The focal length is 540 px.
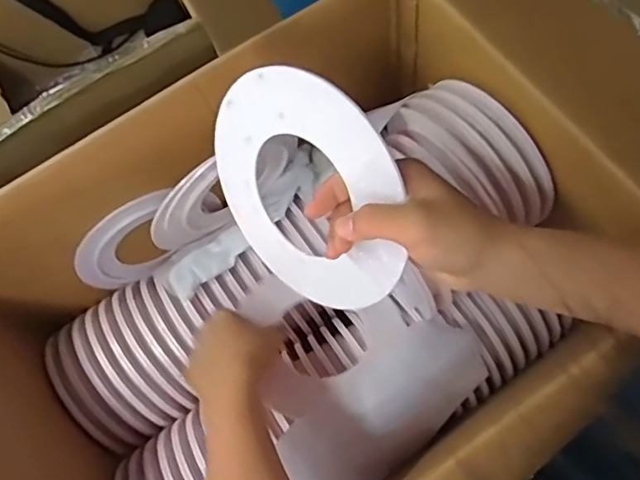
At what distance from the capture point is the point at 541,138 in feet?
1.69

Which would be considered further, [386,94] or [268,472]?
[386,94]

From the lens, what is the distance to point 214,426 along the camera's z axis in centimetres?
44.8

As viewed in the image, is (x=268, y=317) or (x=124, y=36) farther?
(x=124, y=36)

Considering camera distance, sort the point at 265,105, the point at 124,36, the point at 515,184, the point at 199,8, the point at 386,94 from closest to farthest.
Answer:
the point at 265,105, the point at 515,184, the point at 386,94, the point at 199,8, the point at 124,36

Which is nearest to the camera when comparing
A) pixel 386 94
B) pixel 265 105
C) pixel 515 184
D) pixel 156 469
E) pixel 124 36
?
pixel 265 105

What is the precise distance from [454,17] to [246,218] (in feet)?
0.92

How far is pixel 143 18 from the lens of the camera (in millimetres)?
1015

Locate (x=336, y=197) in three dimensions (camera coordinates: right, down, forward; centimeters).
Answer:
(1.2, -3.0, 38.5)

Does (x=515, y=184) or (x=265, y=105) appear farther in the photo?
(x=515, y=184)

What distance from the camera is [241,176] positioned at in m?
0.46

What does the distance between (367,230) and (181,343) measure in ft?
1.37

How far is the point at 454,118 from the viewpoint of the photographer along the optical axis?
53.9 cm

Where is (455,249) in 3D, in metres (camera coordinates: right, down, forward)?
(0.087, 0.006, 0.343)

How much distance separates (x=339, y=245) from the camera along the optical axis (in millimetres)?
375

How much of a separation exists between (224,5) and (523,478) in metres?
0.81

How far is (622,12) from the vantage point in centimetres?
79.9

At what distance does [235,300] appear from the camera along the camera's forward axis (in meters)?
0.71

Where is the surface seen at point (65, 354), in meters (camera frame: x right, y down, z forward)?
(-0.315, 0.142, 0.702)

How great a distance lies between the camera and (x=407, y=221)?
34.0 cm

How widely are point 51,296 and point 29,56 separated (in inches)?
19.61

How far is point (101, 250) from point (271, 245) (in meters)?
0.33

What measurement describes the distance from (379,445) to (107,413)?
1.107ft
